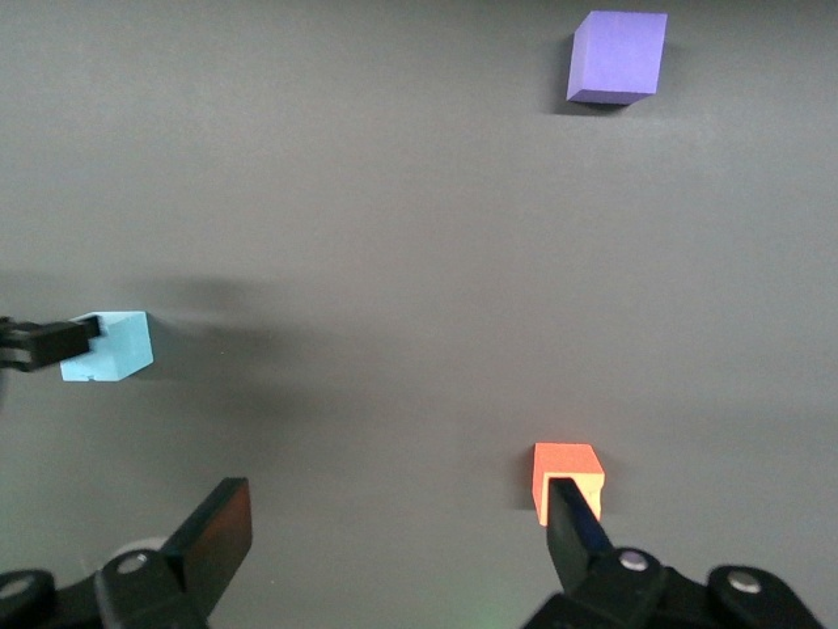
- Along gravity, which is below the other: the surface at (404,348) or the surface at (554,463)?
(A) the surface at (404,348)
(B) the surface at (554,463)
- (A) the surface at (404,348)
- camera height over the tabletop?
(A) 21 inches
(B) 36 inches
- (A) 21 inches
